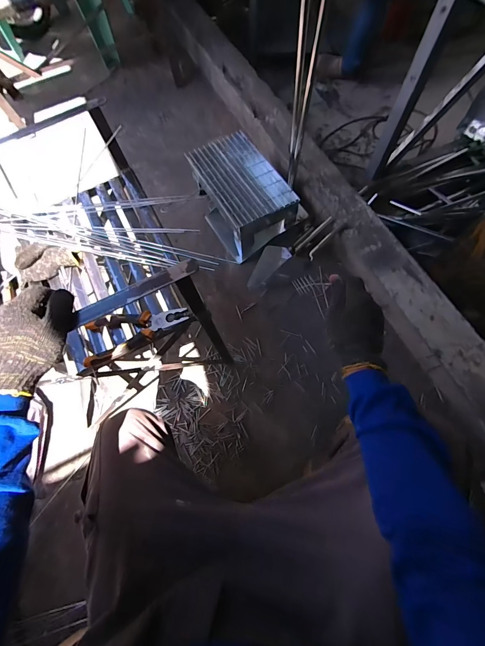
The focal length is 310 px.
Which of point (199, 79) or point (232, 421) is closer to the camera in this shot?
point (232, 421)

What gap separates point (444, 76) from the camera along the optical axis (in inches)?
70.86

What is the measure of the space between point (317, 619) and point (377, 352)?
0.336 m

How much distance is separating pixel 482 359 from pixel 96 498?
37.79 inches

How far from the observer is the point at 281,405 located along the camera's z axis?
0.896 m

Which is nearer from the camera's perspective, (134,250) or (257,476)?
(134,250)

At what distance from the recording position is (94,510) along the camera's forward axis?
460mm

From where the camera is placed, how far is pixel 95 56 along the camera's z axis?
1.509 metres

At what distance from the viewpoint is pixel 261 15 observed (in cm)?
173.8

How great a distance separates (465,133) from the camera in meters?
1.410

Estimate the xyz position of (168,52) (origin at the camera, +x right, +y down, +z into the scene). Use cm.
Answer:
(-36.8, -134.2, 151.8)

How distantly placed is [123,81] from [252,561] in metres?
1.954

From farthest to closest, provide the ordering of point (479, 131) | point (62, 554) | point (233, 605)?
point (479, 131) > point (62, 554) > point (233, 605)

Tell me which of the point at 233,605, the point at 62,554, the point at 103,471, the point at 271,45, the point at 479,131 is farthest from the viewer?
the point at 271,45

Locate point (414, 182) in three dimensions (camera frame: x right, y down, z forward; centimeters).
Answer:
(71.7, -58.6, 129.0)

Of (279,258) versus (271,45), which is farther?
(271,45)

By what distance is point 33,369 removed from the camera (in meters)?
0.359

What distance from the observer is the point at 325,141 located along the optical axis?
66.49 inches

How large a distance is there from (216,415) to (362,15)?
201.3 cm

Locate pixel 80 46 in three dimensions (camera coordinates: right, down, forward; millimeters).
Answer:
(-781, -1333, 1466)

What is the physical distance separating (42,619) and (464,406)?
118.0 centimetres

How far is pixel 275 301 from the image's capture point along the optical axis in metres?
1.030

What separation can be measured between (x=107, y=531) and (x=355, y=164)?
1835 mm
